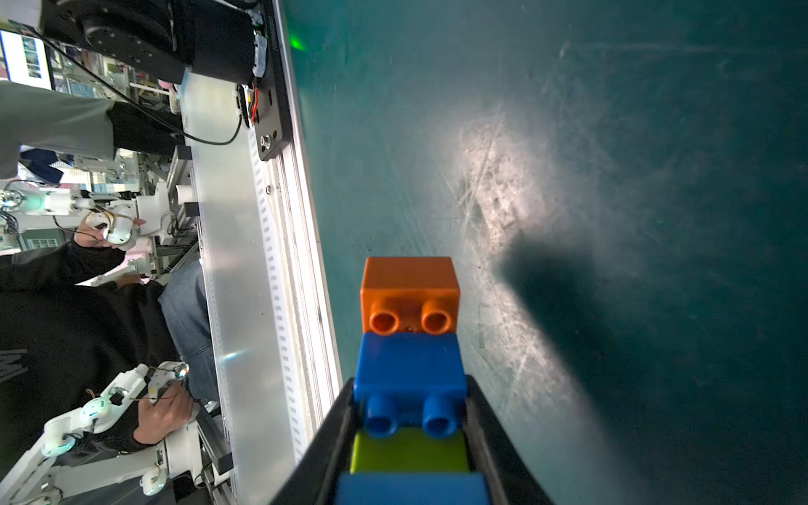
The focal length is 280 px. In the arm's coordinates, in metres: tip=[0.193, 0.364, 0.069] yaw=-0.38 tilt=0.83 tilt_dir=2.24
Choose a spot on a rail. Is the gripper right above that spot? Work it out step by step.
Rail: pixel (244, 261)
Spot straight below the gripper: (403, 407)
Offset right in the picture ≈ -0.380 m
Offset up in the picture ≈ 0.001 m
Picture right, in the arm's axes = (cos(yaw), sin(yaw)) = (cos(-0.38), sin(-0.38)) = (0.929, -0.371)
Picture up, in the arm's axes = (-sin(yaw), cos(yaw)) = (0.371, 0.929)
Move = offset right × picture right + offset up × picture up = -0.380 × (0.929, -0.371) + 0.001 × (0.371, 0.929) = (-0.353, 0.142) m
New position = tip + move = (0.193, 0.364) + (-0.353, 0.142) = (-0.160, 0.506) m
Distance to move = √((-0.353)² + 0.142²) = 0.380 m
Lined up (within 0.02 m)? 0.380 ≥ 0.02, so no
